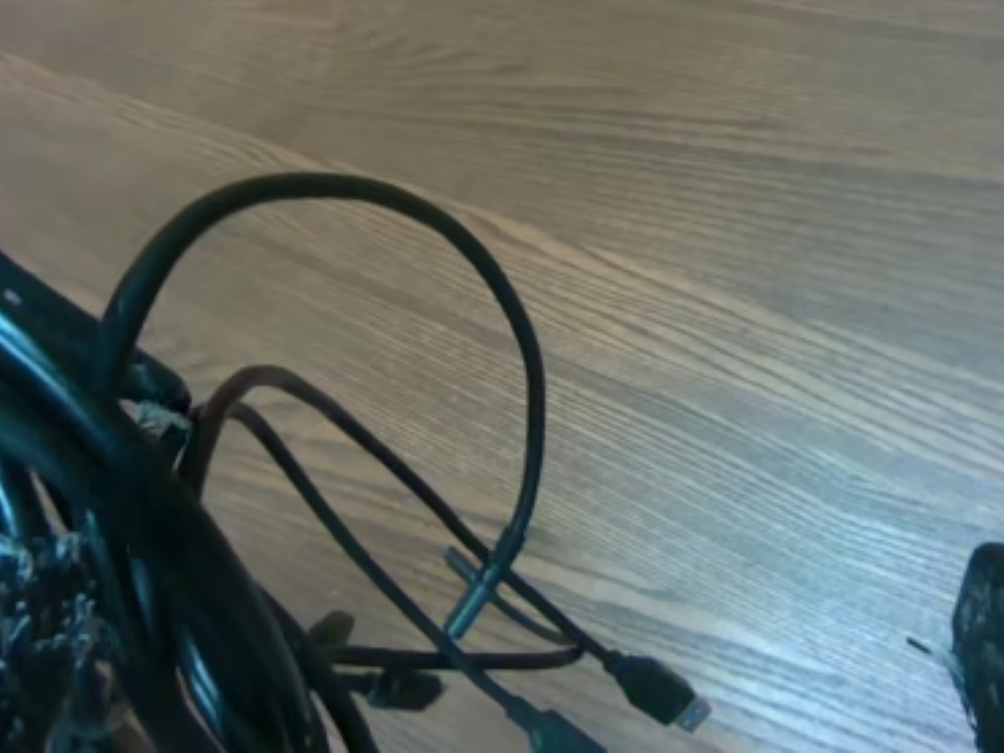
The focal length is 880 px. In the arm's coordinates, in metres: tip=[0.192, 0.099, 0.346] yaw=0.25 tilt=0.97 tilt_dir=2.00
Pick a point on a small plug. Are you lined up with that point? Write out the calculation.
Small plug: pixel (659, 689)
Where the gripper would land if it went straight down: (738, 719)
Gap right in the image ≈ -0.035 m
Gap up in the image ≈ 0.013 m
Image right, in the arm's axes = (cos(yaw), sin(yaw)) = (cos(0.25), sin(0.25)) = (0.969, 0.247)
Image up, in the arm's axes = (-sin(yaw), cos(yaw)) = (-0.247, 0.969)
Move = gap right × image right + gap up × image up = -0.035 × (0.969, 0.247) + 0.013 × (-0.247, 0.969) = (-0.037, 0.004) m
Goal = tip + move = (0.192, 0.099) + (-0.037, 0.004) = (0.155, 0.103) m
Distance to move = √((-0.037)² + 0.004²) = 0.037 m
Lined up (within 0.02 m)? 0.037 ≥ 0.02, so no
